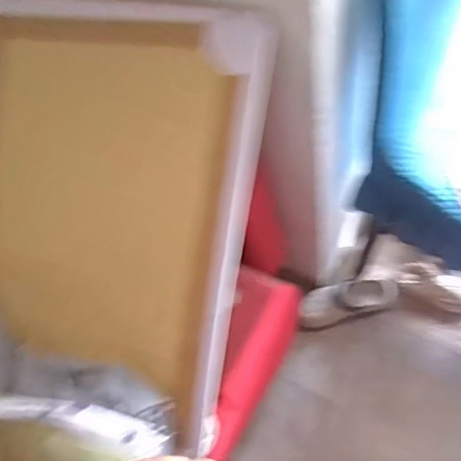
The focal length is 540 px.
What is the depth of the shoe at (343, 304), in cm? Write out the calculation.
Edges: (298, 314), (399, 289)
Actual span parallel to the image plane ≈ 29.0 cm
Span in the image = √((399 - 298)² + (314 - 289)²) = 104 px
Depth = focal length × actual span / span in the image = 540 × 29.0 / 104 = 150.6 cm
